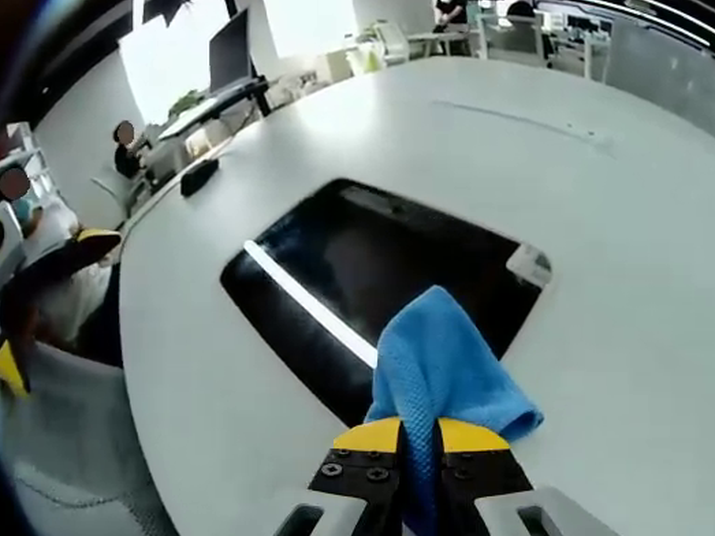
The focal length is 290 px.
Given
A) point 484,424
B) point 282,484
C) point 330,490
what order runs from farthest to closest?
1. point 282,484
2. point 484,424
3. point 330,490

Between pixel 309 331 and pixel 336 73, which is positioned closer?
pixel 309 331

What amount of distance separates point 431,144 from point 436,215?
0.477 ft

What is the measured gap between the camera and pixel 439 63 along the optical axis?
748 millimetres

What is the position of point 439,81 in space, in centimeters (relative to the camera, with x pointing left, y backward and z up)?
(-16.5, -54.5, 43.5)

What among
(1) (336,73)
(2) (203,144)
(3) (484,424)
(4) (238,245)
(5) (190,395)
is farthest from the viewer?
(1) (336,73)

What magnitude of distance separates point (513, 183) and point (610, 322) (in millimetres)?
153

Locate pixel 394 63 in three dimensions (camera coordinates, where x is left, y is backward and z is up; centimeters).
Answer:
(-32.8, -294.0, 256.7)

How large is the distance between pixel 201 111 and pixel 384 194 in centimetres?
69.9

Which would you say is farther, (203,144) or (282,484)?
(203,144)

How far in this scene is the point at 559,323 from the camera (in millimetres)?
134

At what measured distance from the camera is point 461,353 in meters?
0.12

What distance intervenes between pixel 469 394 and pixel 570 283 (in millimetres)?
109

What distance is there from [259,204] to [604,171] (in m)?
0.39

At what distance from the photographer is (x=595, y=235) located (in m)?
0.17

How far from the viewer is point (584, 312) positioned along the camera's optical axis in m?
0.13

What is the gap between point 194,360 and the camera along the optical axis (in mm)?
192

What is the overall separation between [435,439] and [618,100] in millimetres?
831

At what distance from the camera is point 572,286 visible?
0.480 ft

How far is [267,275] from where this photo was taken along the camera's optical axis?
8.78 inches

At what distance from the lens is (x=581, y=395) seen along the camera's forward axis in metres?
0.10

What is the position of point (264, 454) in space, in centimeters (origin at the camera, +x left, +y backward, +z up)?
(5.8, -13.3, -10.2)
